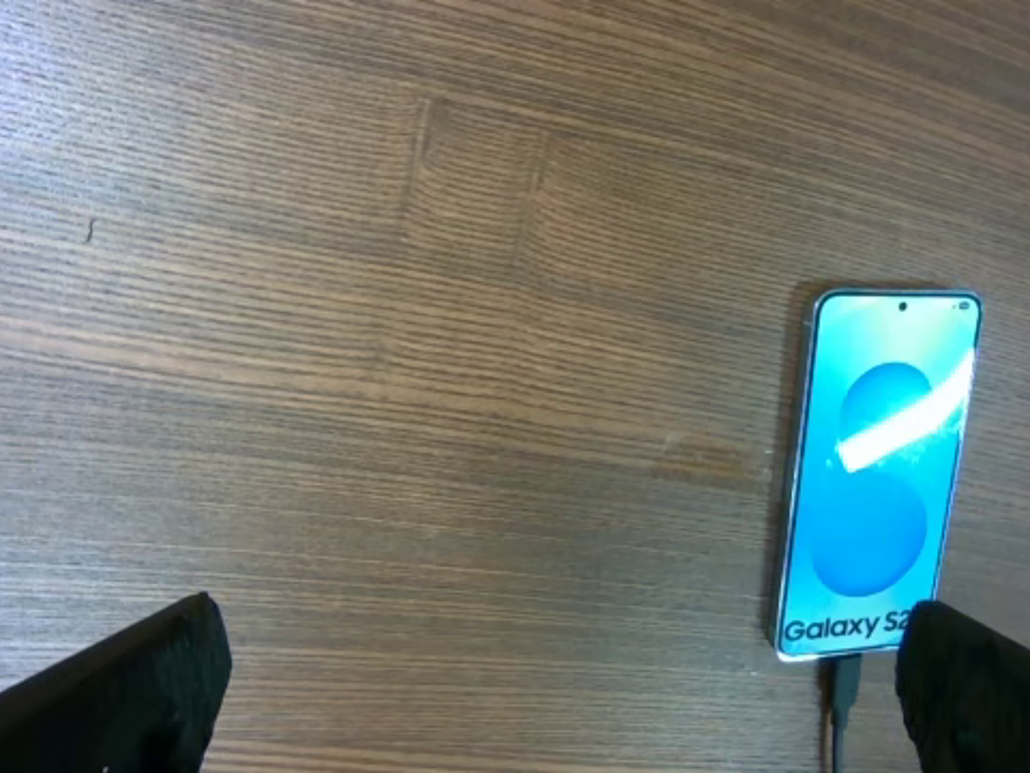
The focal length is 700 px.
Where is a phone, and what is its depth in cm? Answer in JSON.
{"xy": [895, 336], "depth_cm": 25.1}
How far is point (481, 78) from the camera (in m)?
0.208
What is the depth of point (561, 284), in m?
0.228
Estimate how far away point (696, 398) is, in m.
0.247
